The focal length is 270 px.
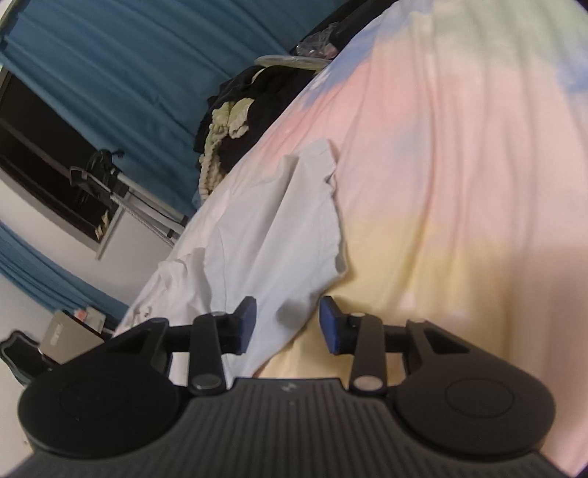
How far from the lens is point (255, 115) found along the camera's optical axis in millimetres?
934

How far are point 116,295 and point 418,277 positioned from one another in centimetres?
211.7

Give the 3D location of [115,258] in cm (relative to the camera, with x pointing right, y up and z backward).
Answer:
(-117.3, -14.1, -159.9)

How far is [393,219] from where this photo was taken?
186mm

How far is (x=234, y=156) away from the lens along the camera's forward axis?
43.23 inches

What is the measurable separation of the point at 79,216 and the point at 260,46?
1616 millimetres

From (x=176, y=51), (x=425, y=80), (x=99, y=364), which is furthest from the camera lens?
(x=176, y=51)

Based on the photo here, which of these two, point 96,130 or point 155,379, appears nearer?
point 155,379

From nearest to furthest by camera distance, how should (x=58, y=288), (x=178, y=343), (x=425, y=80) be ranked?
(x=178, y=343)
(x=425, y=80)
(x=58, y=288)

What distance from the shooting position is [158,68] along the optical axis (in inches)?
43.93

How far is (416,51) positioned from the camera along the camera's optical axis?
0.254 m

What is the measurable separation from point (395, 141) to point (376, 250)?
0.109 m

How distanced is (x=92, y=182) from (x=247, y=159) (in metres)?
1.018

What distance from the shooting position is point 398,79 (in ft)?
0.840

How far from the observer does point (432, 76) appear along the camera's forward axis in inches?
8.60

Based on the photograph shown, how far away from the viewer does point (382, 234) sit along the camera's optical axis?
0.609ft

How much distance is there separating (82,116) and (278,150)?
1367 millimetres

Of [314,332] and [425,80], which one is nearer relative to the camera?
[314,332]

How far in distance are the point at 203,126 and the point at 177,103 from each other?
0.659 ft

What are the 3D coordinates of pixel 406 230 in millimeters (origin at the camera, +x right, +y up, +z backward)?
(81, 5, -175)

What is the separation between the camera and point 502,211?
0.127 m

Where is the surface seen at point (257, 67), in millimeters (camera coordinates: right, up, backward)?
(-135, 760, -1051)
